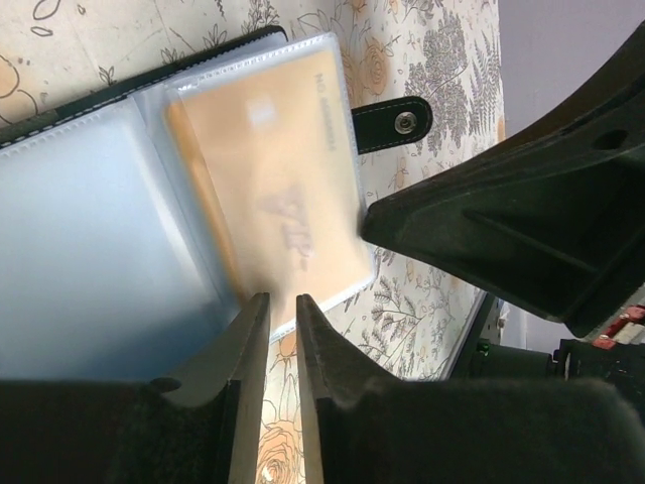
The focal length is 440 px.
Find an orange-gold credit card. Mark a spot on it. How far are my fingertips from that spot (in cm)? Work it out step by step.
Where the fingertips would meet: at (283, 301), depth ≈ 14.9 cm
Orange-gold credit card: at (259, 128), depth ≈ 13.2 cm
Forward = object depth - fingertip depth = 13.2 - 14.9 = -1.7 cm
Right of the fingertips ≈ -0.7 cm
Down from the fingertips ≈ -5.5 cm
Straight-line distance = sqrt(forward^2 + right^2 + down^2) = sqrt((-1.7)^2 + (-0.7)^2 + (-5.5)^2) = 5.8 cm
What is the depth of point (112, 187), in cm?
10.4
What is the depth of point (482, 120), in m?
0.43
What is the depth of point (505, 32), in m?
0.51
